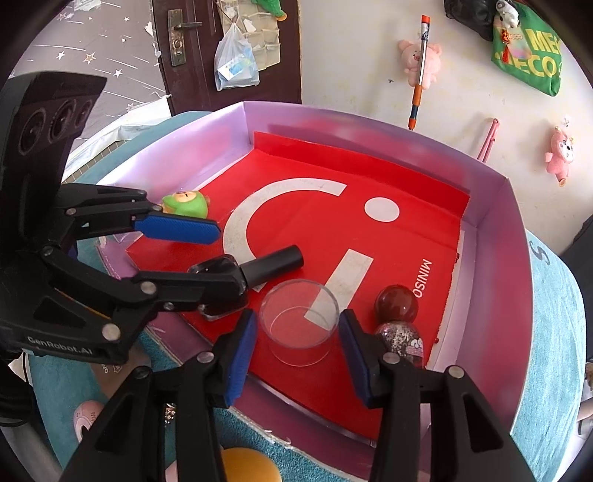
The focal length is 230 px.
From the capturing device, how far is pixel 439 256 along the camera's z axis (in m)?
0.155

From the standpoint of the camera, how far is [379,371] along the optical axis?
7.0 cm

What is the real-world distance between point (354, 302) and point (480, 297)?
0.309 ft

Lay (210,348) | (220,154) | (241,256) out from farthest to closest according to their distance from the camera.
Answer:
(220,154) > (241,256) > (210,348)

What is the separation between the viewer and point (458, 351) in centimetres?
11.2

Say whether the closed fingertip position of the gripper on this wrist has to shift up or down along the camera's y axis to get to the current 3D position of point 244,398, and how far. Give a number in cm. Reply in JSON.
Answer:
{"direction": "down", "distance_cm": 4.2}

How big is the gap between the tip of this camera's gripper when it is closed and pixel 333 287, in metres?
0.034

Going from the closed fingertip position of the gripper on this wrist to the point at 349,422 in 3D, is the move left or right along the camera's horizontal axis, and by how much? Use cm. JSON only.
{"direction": "right", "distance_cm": 2.7}

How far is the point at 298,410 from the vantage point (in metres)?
0.102

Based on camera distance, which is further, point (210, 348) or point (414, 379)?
point (210, 348)

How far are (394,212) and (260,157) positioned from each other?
6.67 inches

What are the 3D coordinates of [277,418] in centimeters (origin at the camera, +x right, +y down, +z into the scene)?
(-1.1, 8.7, 10.0)

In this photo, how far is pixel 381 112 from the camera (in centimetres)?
93.0

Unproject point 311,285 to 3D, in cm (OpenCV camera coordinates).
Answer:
(0.7, 1.4, 11.4)

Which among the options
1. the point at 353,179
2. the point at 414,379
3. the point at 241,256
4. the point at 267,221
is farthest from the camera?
the point at 353,179

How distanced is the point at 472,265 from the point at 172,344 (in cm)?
23.7

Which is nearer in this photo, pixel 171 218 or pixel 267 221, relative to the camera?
pixel 171 218

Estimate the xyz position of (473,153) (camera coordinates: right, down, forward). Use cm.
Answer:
(82.7, -48.7, 74.4)

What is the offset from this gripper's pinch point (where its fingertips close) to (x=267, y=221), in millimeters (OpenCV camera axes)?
(-26, -67, 61)

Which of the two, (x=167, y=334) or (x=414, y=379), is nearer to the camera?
(x=414, y=379)

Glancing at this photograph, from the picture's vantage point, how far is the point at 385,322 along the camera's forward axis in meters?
0.112

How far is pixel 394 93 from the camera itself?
806 millimetres

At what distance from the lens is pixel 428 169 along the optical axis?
0.173 metres

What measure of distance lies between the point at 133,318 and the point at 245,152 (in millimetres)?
260

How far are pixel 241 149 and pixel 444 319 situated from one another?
299mm

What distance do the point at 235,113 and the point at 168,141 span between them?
95 millimetres

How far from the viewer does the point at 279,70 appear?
2.887 ft
